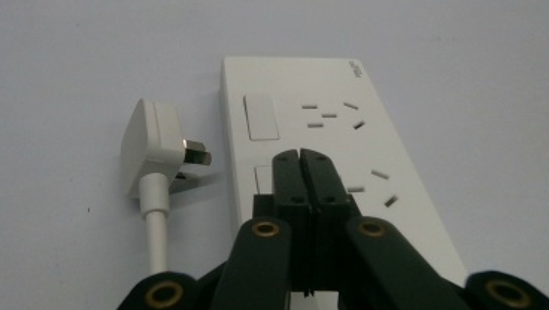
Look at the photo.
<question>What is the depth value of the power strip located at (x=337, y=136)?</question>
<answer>15.9 centimetres from the camera.</answer>
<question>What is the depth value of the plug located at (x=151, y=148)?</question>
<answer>12.5 centimetres from the camera.</answer>
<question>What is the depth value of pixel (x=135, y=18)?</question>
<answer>23.6 centimetres from the camera.</answer>
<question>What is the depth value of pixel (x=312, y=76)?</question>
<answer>18.5 centimetres from the camera.</answer>
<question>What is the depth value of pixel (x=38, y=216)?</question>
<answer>13.7 centimetres from the camera.</answer>
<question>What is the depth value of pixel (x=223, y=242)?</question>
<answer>14.4 centimetres from the camera.</answer>
